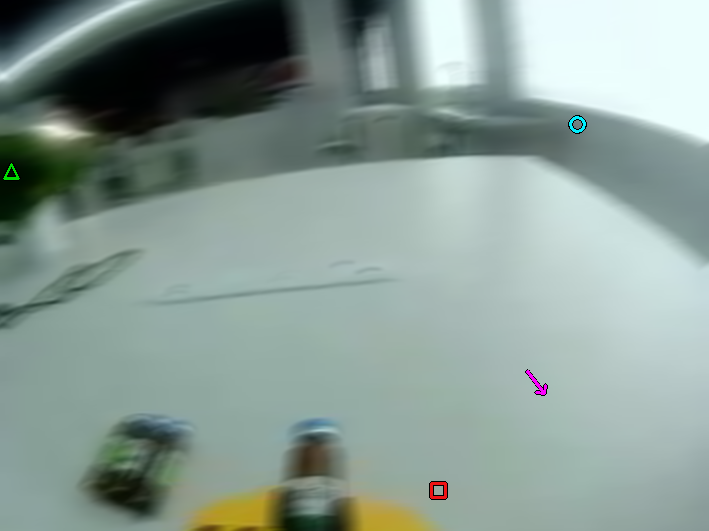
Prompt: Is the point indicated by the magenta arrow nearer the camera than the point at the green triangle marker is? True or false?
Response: True.

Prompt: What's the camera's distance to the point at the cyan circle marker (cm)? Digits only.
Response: 124.7

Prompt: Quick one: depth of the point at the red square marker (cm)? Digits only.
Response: 17.7

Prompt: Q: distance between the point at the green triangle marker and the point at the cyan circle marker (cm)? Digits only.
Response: 175.6

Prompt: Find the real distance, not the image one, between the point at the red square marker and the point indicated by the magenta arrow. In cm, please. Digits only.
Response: 10.7

